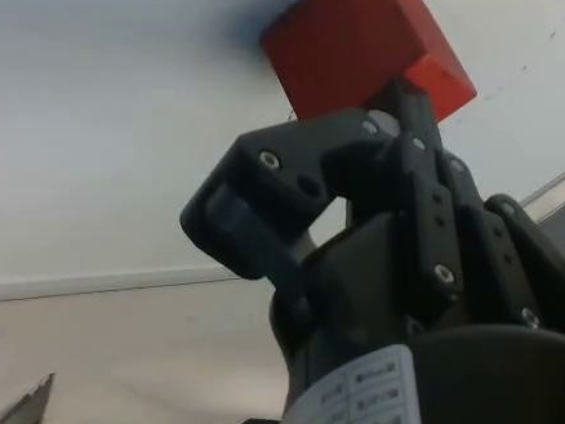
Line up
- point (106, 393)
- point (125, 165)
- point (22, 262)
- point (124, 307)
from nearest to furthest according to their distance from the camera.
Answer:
1. point (125, 165)
2. point (22, 262)
3. point (124, 307)
4. point (106, 393)

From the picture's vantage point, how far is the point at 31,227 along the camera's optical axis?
35.5cm

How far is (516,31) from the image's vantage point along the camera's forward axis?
1.198 ft

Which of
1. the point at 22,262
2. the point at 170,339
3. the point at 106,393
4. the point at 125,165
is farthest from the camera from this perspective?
the point at 106,393

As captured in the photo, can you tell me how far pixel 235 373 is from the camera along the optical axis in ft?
2.433

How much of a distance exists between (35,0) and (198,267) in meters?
0.258

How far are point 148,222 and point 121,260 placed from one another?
4.2 cm

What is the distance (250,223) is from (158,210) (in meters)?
0.240

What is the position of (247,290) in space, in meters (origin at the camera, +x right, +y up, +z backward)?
(-0.025, -0.056, -0.553)

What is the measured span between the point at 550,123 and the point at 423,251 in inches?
15.15

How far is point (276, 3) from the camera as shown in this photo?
280 mm

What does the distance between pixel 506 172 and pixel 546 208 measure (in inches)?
6.11

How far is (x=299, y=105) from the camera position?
27.4cm

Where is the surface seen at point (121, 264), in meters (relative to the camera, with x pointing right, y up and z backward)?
(-0.087, -0.029, -0.429)

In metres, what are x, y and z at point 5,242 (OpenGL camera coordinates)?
(-0.125, -0.014, -0.358)

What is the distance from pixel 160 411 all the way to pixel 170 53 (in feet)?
1.790

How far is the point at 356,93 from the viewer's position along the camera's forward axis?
25.5cm

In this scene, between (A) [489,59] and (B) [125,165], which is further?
(A) [489,59]

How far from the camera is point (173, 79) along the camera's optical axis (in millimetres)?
298

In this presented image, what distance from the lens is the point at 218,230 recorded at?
0.517ft

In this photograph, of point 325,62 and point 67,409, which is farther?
point 67,409

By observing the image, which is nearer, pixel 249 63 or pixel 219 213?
pixel 219 213

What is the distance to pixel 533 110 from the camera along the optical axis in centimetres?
46.3
